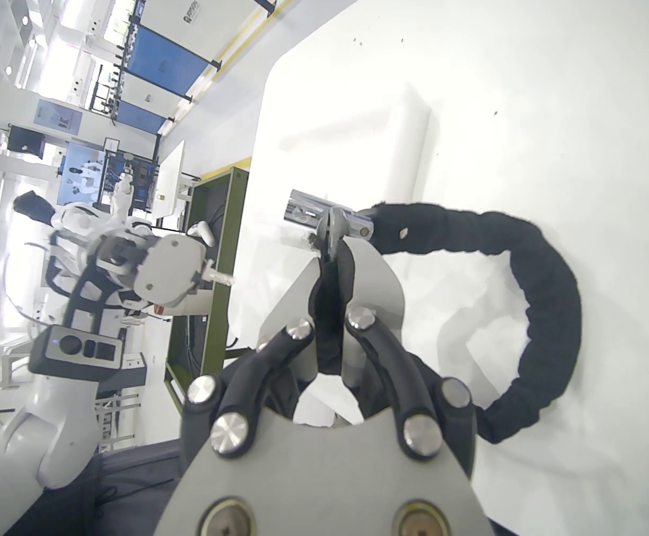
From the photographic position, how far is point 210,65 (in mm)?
3596

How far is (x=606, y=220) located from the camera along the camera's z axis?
0.163 meters

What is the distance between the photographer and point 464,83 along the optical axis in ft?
0.793

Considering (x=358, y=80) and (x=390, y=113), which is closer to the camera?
(x=390, y=113)

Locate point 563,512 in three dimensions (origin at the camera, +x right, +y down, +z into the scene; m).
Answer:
(0.174, 0.179, 0.161)

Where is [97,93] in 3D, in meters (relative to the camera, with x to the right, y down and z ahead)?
(-4.184, -3.204, 4.344)

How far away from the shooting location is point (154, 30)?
2.954 m

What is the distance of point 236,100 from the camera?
9.729 feet

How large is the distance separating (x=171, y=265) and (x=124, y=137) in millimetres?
6689

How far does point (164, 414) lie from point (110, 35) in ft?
20.417

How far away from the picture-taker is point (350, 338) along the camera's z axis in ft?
0.279

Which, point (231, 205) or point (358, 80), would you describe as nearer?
point (358, 80)

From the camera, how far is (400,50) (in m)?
0.301

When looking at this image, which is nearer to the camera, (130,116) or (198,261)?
(198,261)

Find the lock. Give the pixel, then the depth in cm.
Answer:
(548, 291), 17.1 cm

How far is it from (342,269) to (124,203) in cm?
236.7

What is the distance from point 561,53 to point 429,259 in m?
0.207

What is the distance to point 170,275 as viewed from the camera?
0.699 ft
